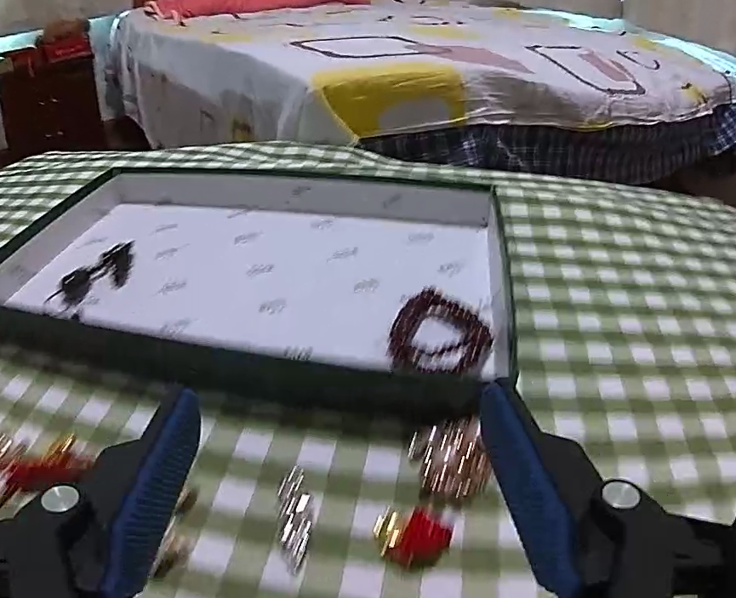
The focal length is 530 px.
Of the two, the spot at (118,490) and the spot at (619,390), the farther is the spot at (619,390).
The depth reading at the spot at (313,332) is 11.4 in.
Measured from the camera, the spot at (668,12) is 50.4 in away.
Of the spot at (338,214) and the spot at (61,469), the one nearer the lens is the spot at (61,469).
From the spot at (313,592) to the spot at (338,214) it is 11.6 in.
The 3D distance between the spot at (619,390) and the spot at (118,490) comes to 9.8 in.
